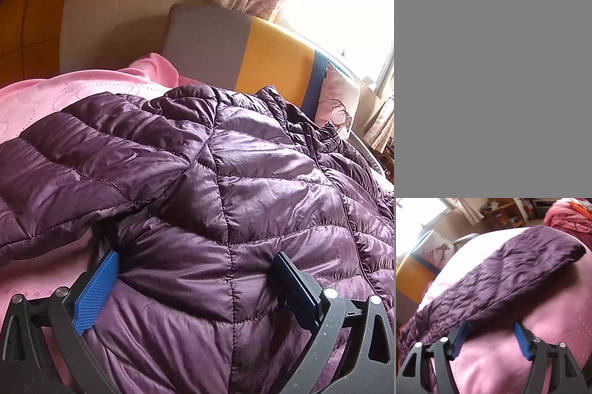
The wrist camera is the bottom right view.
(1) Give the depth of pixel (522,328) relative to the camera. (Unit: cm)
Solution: about 9.2 cm
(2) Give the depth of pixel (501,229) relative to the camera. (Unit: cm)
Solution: about 124.9 cm
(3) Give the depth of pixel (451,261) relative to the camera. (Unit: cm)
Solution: about 40.4 cm
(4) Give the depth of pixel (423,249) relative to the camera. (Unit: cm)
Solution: about 61.2 cm
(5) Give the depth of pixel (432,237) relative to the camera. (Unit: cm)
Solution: about 63.1 cm
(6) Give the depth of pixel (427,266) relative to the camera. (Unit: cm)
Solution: about 75.0 cm
